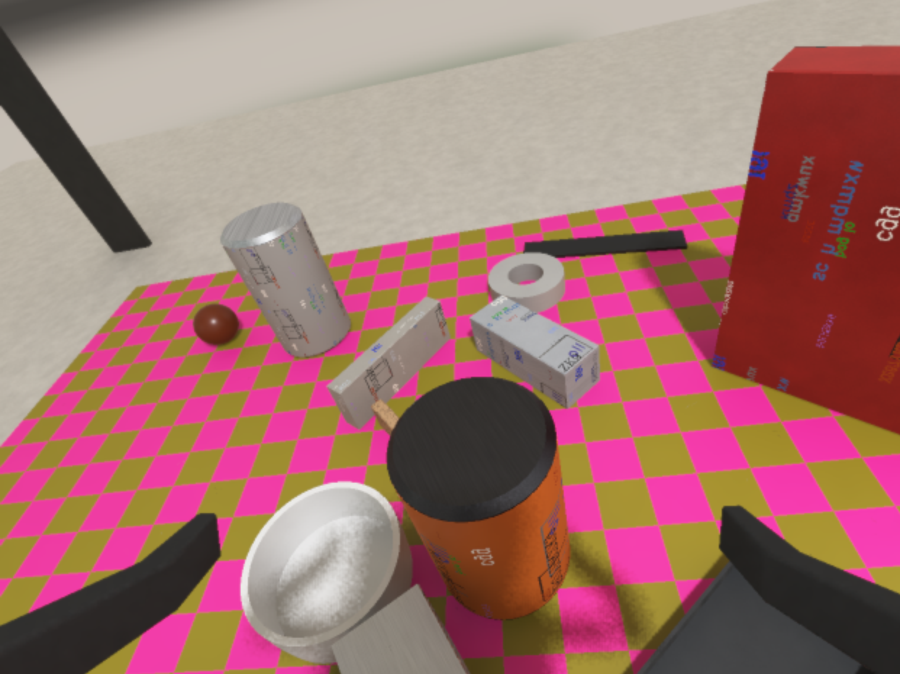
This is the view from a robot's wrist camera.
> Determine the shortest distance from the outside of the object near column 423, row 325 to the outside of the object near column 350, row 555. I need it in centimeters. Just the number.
6.5
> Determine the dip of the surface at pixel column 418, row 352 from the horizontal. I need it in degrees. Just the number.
90
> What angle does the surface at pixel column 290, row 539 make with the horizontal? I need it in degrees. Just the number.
85
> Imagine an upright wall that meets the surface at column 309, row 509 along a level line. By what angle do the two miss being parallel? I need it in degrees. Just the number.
2
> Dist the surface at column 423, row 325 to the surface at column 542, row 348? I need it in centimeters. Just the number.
10.1
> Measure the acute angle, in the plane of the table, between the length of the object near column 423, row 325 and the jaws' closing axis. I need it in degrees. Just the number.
52
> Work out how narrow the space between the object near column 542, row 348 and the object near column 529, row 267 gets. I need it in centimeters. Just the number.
1.9
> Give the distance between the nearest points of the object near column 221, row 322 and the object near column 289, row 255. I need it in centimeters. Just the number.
4.8
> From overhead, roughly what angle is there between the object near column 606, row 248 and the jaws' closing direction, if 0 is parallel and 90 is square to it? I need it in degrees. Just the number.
10
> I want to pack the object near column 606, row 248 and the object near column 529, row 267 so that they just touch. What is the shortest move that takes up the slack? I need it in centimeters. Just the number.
1.6
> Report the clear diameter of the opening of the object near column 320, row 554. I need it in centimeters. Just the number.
8.0
